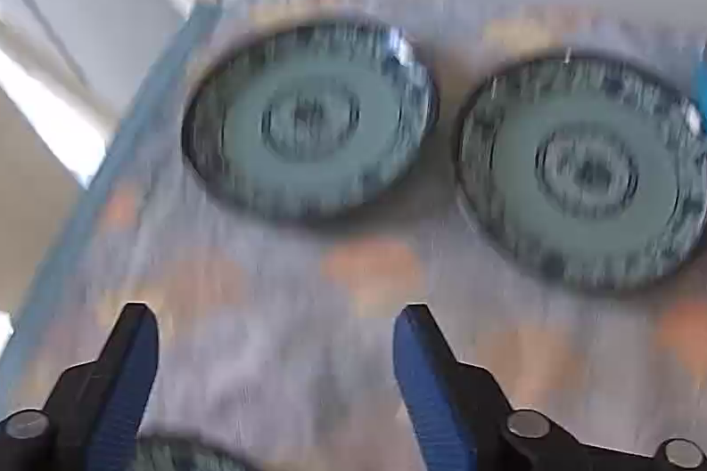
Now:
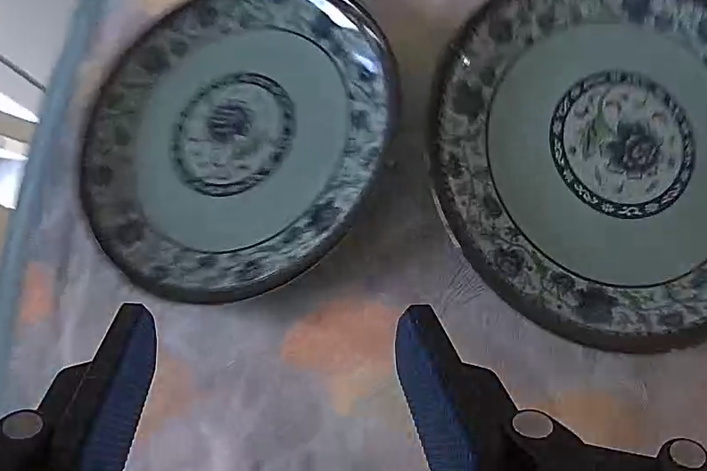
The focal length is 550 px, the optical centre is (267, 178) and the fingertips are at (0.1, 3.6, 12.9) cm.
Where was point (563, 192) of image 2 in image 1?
[540, 192]
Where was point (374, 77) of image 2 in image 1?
[421, 99]
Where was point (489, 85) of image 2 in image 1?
[499, 118]
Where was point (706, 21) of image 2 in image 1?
[661, 103]
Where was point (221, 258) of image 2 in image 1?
[288, 196]
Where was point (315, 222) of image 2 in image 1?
[363, 183]
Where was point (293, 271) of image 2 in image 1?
[341, 213]
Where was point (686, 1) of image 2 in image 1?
[648, 88]
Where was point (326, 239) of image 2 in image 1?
[370, 195]
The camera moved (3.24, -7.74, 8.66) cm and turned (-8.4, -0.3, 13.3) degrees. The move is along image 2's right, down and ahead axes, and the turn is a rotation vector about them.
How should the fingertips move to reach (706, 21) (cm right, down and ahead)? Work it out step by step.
Same point in image 1: (661, 103)
Lens distortion: too large to triangulate
Depth ~ 18.8 cm
Right of the camera ~ 20.5 cm
Down from the camera ~ -7.4 cm
Offset = (right, down, depth) - fingertips = (20.5, -7.4, 18.8) - (0.1, 3.6, 12.9) = (20.4, -11.0, 5.9) cm
Between the fingers? no
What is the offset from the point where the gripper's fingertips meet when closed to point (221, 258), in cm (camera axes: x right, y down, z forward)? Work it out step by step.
Same point in image 1: (288, 196)
Lens distortion: small
With the camera's turn undone = (288, 196) rotated by (8.4, 0.3, -13.3) degrees = (285, 110)
Disparity in y = 110 - 258 = -148 px
Pixels from centre = 110 - 178 = -68 px
Depth = (focal length * move down - pixels from centre * move ahead) / disparity = (550 * (-7.74) - (-68) * 8.66) / (-148) = (-4257 - (-588.88)) / (-148) = -3668.12 / (-148) = 24.8 cm
Right of the camera = (x - centre x) * depth / focal length = (221 - 267) * 24.8 / 550 = -2.1 cm
Down from the camera = (y - centre y) * depth / focal length = (258 - 178) * 24.8 / 550 = 3.6 cm
Offset = (right, down, depth) - fingertips = (-2.1, 3.6, 24.8) - (0.1, 3.6, 12.9) = (-2.2, 0.0, 11.9) cm
Between the fingers? no
